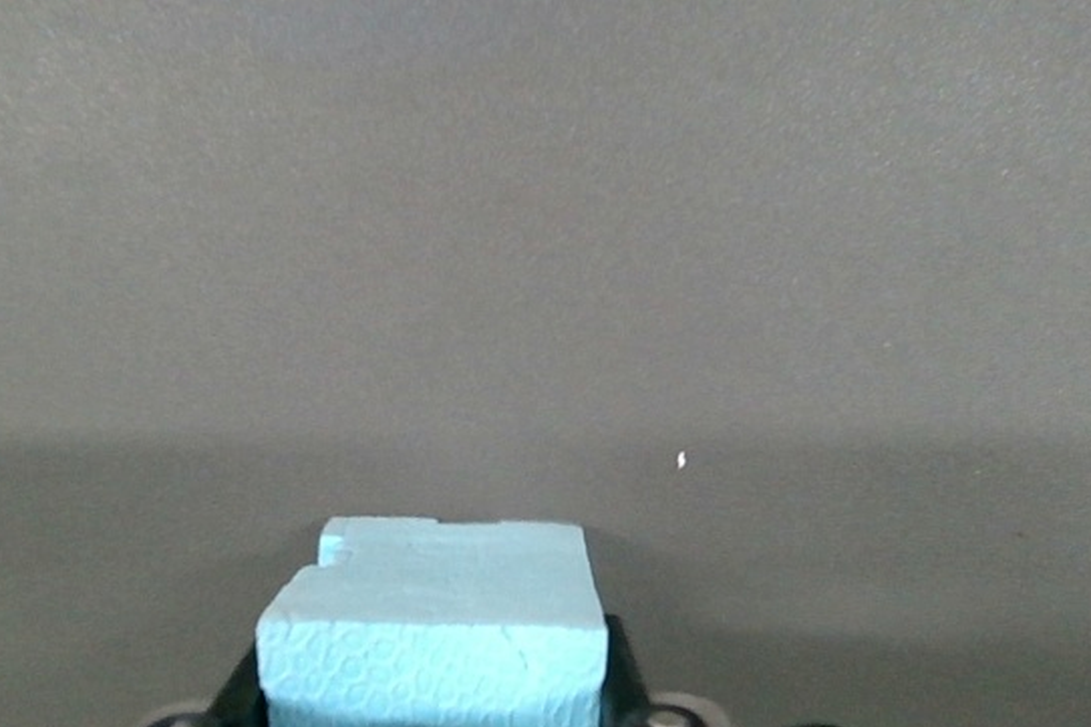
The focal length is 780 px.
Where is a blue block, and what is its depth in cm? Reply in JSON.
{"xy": [433, 657], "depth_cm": 12.4}
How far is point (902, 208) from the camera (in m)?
0.17
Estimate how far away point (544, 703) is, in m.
0.13
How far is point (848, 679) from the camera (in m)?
0.18
